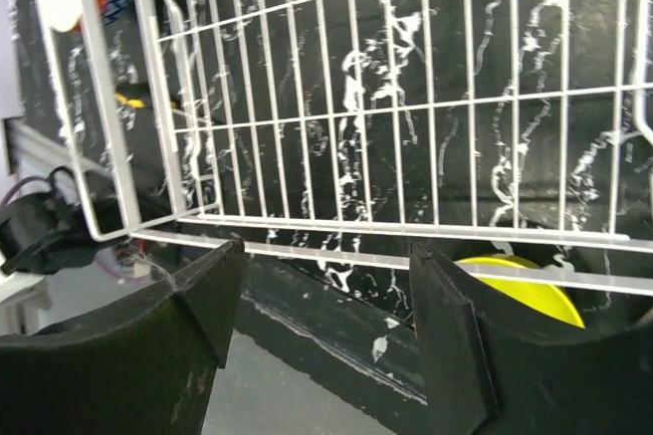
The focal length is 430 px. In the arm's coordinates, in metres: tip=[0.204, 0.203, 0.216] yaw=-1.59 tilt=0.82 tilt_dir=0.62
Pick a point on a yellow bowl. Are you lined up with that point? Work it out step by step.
Yellow bowl: at (543, 298)
Going straight down, the gripper lands at: (482, 167)
Gap right in the image ≈ 0.053 m
Gap up in the image ≈ -0.083 m
Image right, in the arm's axes = (cos(yaw), sin(yaw)) = (cos(-1.59), sin(-1.59)) = (-0.019, -1.000)
Image up, in the arm's axes = (-sin(yaw), cos(yaw)) = (1.000, -0.019)
Move = gap right * image right + gap up * image up = 0.053 * (-0.019, -1.000) + (-0.083) * (1.000, -0.019) = (-0.084, -0.051) m
Goal = tip + move = (0.204, 0.203) + (-0.084, -0.051) = (0.120, 0.152) m
Length of the move = sqrt((-0.084)^2 + (-0.051)^2) = 0.098 m
Lined up (within 0.02 m)? 0.098 >= 0.02, so no
